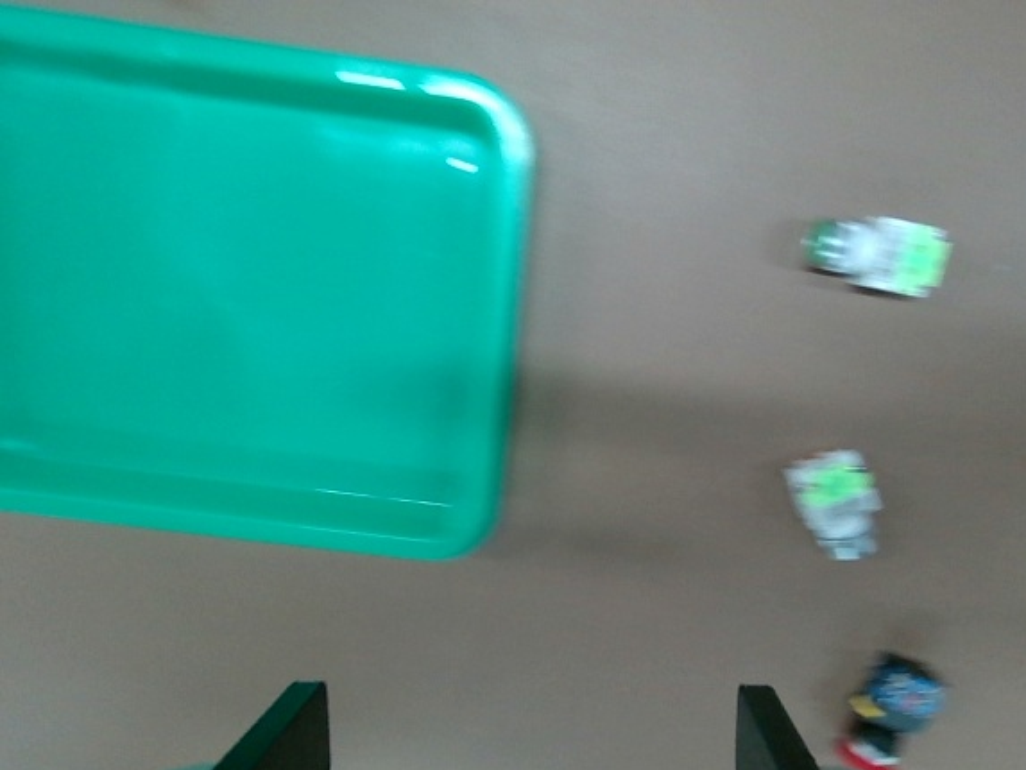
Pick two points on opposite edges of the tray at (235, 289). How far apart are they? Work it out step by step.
Real size ~ 27.3 cm
Edge pixels: (218, 536), (276, 45)
Size in the image = sqrt((276 - 218)**2 + (536 - 45)**2) = 494 px
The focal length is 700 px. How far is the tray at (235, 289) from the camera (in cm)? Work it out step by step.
Depth = focal length * real size / size in the image = 700 * 27.3 / 494 = 38.7 cm
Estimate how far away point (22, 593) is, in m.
0.458
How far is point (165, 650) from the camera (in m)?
0.471
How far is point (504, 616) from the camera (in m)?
0.463
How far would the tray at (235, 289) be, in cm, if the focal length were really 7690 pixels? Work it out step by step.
Depth = focal length * real size / size in the image = 7690 * 27.3 / 494 = 425.0 cm
